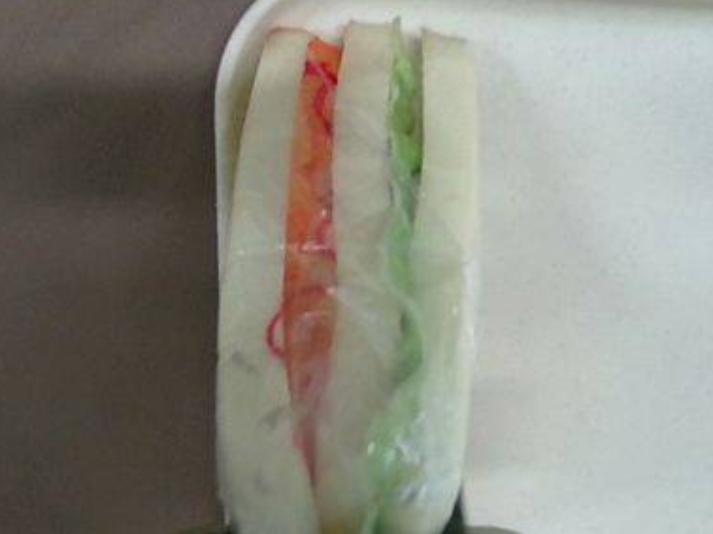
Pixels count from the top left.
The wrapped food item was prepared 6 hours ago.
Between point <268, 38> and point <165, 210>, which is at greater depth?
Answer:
point <165, 210>
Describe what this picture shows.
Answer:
A plastic-wrapped sandwich with white bread and orange and green fillings lies on a white tray-like surface beside a brown area.
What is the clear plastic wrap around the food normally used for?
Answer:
It is used to keep food fresh and clean.
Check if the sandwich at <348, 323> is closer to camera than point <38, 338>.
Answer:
yes
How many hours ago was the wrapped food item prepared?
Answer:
6 hours ago
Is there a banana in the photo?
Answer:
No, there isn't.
